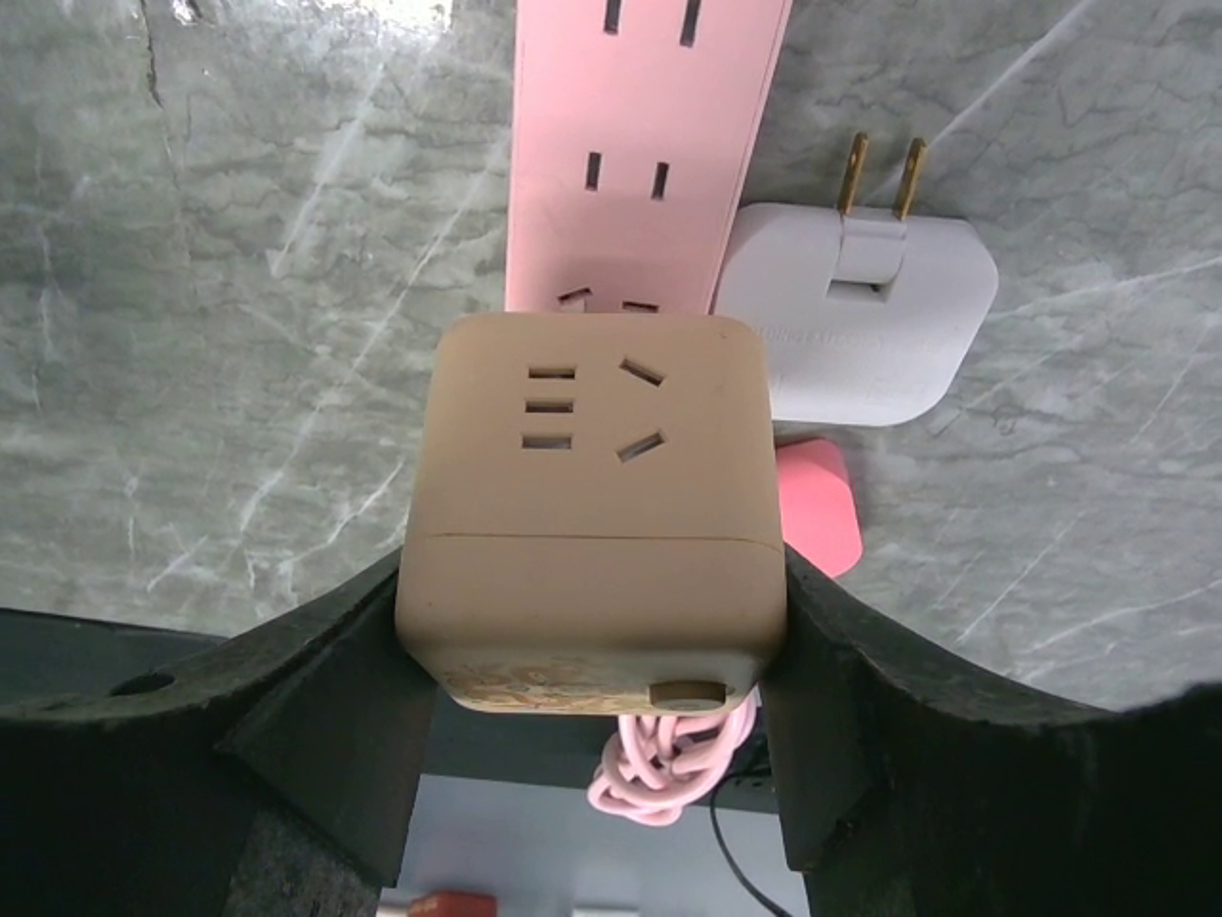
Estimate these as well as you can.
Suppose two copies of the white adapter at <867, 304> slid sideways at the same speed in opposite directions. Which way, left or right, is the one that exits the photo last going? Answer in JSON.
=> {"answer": "left"}
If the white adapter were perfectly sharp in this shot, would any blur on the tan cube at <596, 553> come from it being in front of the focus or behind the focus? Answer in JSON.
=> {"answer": "in front of the focus"}
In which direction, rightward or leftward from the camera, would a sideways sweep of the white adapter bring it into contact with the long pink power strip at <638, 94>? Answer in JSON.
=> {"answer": "leftward"}
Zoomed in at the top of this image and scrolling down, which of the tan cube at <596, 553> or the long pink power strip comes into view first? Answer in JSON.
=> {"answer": "the long pink power strip"}
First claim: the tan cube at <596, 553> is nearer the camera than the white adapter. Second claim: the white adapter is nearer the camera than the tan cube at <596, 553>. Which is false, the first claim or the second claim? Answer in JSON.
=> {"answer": "the second claim"}
